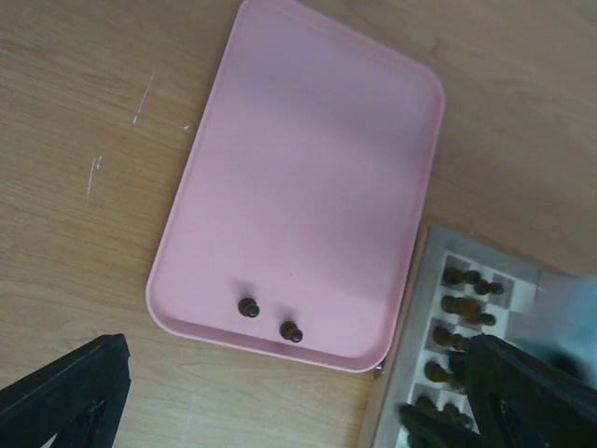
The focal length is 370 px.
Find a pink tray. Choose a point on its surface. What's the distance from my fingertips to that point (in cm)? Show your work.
Where the fingertips would meet: at (297, 357), depth ≈ 9.5 cm
Pink tray: at (295, 215), depth ≈ 32.7 cm
Ahead = object depth − fingertip depth = 32.7 − 9.5 = 23.2 cm
Right of the fingertips ≈ -0.1 cm
Down from the fingertips ≈ -4.4 cm
Distance = √(ahead² + right² + down²) = √(23.2² + (-0.1)² + (-4.4)²) = 23.6 cm
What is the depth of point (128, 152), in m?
0.29
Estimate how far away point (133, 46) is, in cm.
29.5
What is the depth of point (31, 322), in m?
0.26
